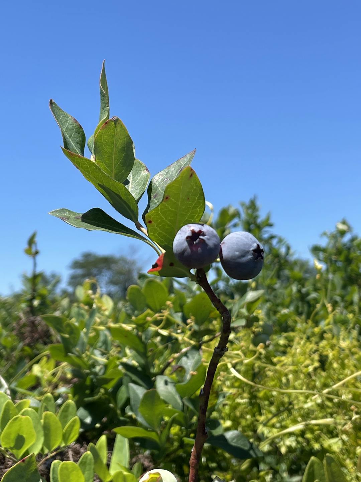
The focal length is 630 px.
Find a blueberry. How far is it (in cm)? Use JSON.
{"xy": [241, 255], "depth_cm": 16.5}
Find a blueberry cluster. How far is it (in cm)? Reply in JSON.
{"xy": [210, 247], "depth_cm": 15.8}
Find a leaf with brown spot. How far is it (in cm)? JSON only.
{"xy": [97, 223], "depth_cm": 17.6}
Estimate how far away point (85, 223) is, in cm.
17.7
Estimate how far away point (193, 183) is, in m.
0.16
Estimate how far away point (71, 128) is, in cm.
18.1
